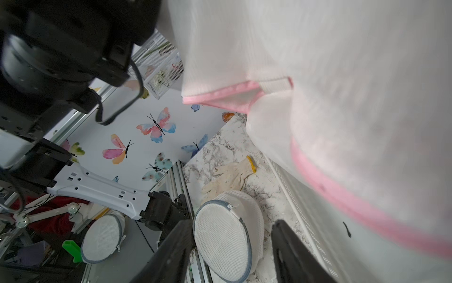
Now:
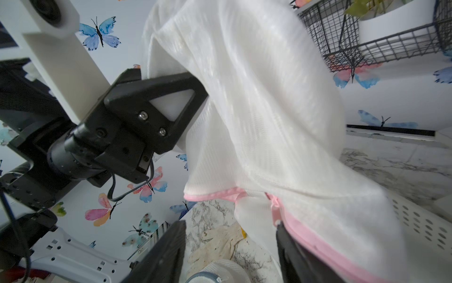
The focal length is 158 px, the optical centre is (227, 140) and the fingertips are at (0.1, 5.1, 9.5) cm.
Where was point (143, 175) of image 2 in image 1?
[122, 73]
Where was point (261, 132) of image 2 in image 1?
out of view
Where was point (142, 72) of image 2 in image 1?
out of view
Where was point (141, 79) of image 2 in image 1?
out of view
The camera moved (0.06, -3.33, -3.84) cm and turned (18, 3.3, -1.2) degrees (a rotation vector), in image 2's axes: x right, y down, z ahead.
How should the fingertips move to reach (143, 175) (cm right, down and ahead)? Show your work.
In image 1: (122, 73)
Lens distortion: small, but non-square pixels can throw off triangulation
Depth ≈ 13.6 cm
Right of the camera ≈ -7.2 cm
Down from the camera ≈ 2.8 cm
Offset = (right, down, depth) - fingertips = (-7.2, 2.8, 13.6) - (0.1, 5.1, 9.5) = (-7.3, -2.3, 4.1) cm
Would the fingertips close on that exact spot? no
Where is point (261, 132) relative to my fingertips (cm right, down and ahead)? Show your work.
In image 1: out of view, so can't triangulate
Depth ≈ 7.5 cm
Right of the camera = (x - centre x) × depth / focal length = (261 - 227) × 7.5 / 158 = 1.6 cm
Down from the camera = (y - centre y) × depth / focal length = (132 - 140) × 7.5 / 158 = -0.4 cm
Offset = (right, down, depth) - fingertips = (1.6, -0.4, 7.5) - (0.1, 5.1, 9.5) = (1.5, -5.5, -2.0) cm
Would the fingertips close on that exact spot? no
